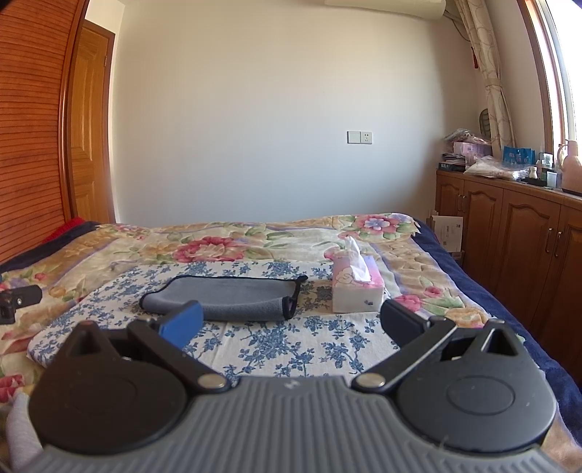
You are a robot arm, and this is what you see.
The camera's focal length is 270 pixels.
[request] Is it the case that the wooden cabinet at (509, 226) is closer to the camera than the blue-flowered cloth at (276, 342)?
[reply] no
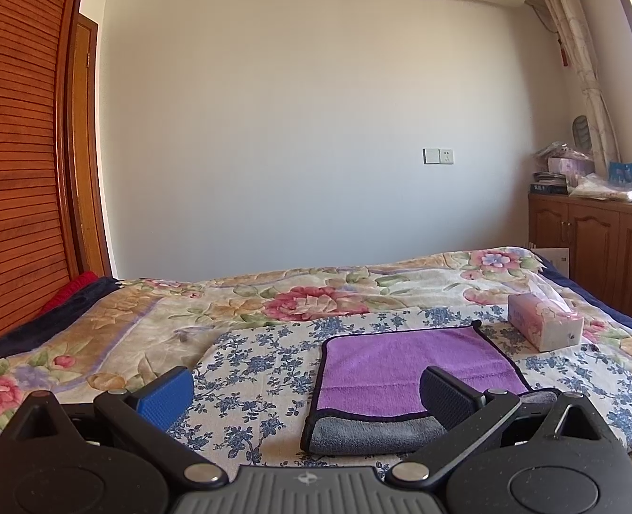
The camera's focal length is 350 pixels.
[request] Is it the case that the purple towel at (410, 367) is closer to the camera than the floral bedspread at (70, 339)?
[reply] yes
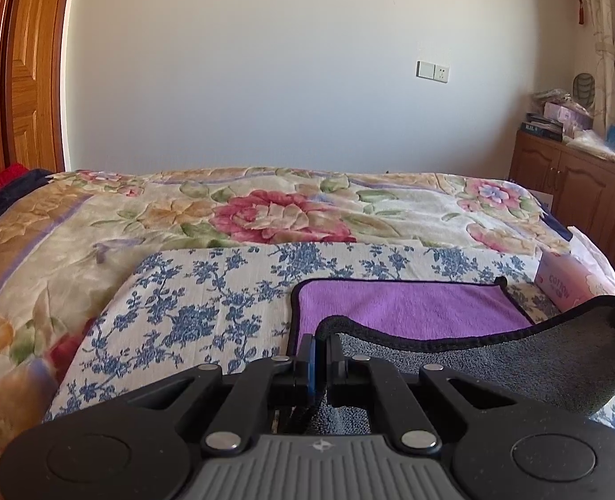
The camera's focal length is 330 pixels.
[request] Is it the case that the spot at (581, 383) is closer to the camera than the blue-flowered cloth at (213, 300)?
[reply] yes
